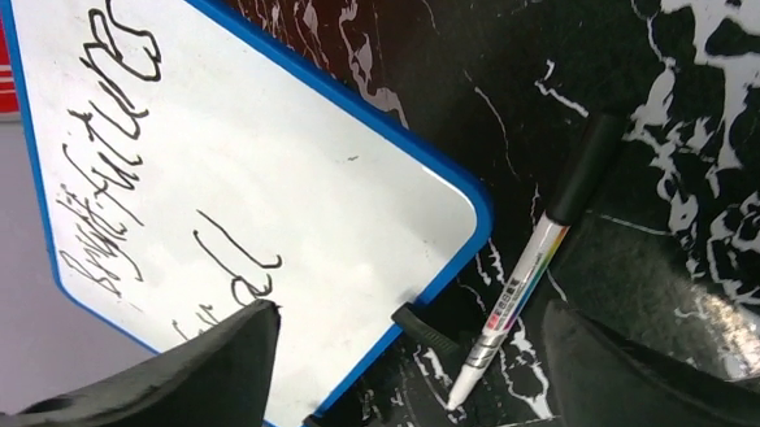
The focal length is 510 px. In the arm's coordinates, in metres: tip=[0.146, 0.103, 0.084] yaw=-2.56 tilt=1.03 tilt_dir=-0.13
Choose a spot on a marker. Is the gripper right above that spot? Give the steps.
Marker: pixel (520, 292)
Where the gripper would land: (571, 268)
Offset right in the picture ≈ -0.016 m
Offset up in the picture ≈ -0.012 m
Picture right, in the arm's axes = (cos(yaw), sin(yaw)) = (cos(-2.56), sin(-2.56)) = (-0.836, -0.549)
Picture up, in the arm's axes = (-sin(yaw), cos(yaw)) = (0.549, -0.836)
Move = offset right * picture right + offset up * picture up = -0.016 * (-0.836, -0.549) + (-0.012) * (0.549, -0.836) = (0.007, 0.019) m
New position = tip + move = (0.146, 0.103) + (0.007, 0.019) = (0.153, 0.122) m
Distance to move = sqrt(0.007^2 + 0.019^2) = 0.02025 m
Lined up (within 0.02 m)? 0.02025 >= 0.02, so no
